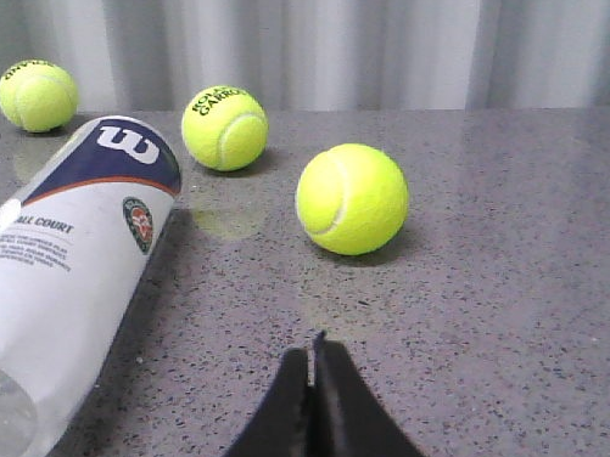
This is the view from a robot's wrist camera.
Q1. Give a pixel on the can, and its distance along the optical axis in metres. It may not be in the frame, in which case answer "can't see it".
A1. [52, 278], 0.229 m

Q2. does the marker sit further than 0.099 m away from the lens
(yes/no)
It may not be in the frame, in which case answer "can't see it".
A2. can't see it

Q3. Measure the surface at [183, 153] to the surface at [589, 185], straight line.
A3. Somewhere around 0.331 m.

